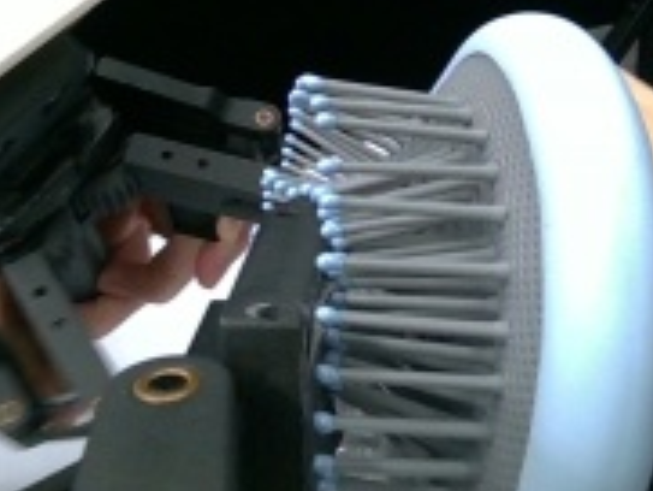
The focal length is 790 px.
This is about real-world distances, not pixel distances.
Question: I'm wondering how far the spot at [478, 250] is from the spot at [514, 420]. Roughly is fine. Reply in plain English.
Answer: Roughly 2 centimeters.

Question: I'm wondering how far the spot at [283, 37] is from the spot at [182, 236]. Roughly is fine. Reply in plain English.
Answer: Roughly 96 centimeters.

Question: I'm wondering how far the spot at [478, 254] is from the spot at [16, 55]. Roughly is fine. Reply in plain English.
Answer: Roughly 14 centimeters.

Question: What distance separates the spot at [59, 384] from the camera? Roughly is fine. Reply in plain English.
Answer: The depth is 22 centimeters.

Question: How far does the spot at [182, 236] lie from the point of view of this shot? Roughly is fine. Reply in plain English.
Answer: The depth is 25 centimeters.

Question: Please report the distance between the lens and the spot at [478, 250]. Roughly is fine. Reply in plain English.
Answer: It's about 8 centimeters away.

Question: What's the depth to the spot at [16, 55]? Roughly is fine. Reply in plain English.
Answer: It's about 18 centimeters away.

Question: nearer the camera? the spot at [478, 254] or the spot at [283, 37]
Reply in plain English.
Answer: That would be the spot at [478, 254].

